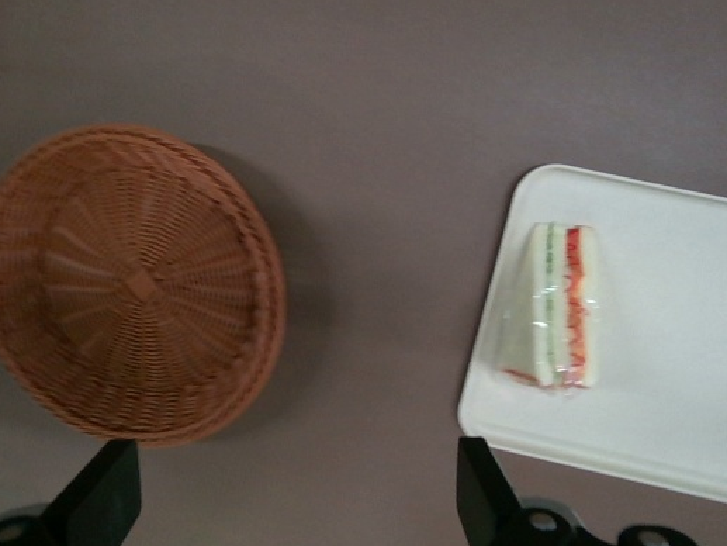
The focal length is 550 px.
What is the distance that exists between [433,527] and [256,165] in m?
0.396

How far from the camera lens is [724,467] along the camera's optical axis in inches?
19.58

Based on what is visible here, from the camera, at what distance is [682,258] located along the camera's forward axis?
464 mm

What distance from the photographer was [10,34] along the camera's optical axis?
1.645ft

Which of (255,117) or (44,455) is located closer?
(255,117)

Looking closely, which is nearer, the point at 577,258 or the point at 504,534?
the point at 504,534

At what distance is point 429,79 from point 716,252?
0.285 meters

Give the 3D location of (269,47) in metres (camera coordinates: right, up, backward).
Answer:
(-0.083, 0.198, -0.474)

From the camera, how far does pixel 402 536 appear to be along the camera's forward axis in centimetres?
56.0

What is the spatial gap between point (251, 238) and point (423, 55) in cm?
21.3

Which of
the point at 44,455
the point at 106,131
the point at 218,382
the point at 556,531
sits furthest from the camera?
the point at 44,455

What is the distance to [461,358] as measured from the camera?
0.511m

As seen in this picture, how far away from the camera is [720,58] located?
0.430 metres

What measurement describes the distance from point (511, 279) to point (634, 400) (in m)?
0.159

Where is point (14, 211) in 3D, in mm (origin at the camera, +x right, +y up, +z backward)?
(-315, 55, -488)

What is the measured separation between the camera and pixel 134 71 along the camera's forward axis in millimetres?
494

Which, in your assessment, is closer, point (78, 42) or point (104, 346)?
point (78, 42)

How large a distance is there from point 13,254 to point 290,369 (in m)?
0.282

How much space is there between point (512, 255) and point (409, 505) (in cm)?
27.3

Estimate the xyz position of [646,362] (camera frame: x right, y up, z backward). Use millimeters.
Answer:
(253, -80, -487)

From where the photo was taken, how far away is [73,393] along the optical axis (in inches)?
20.90

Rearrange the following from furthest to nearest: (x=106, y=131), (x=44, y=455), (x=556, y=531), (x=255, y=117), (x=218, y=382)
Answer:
1. (x=44, y=455)
2. (x=218, y=382)
3. (x=255, y=117)
4. (x=106, y=131)
5. (x=556, y=531)

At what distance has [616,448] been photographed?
19.95 inches
